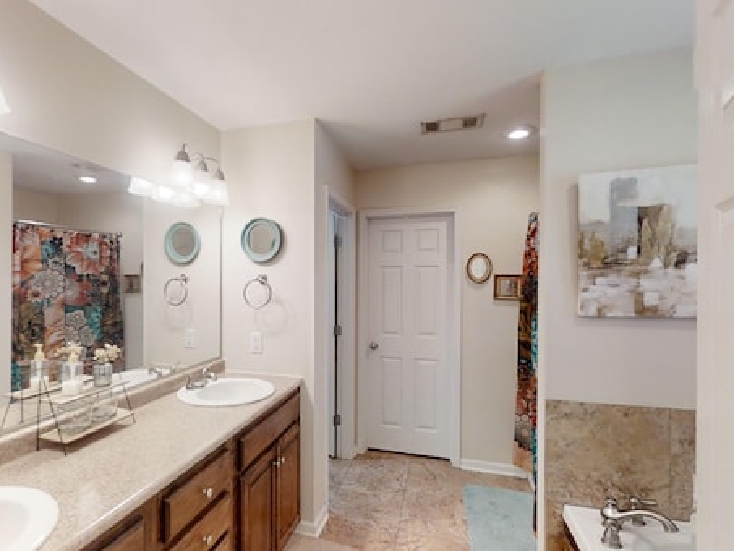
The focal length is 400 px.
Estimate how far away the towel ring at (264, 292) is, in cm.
238.3
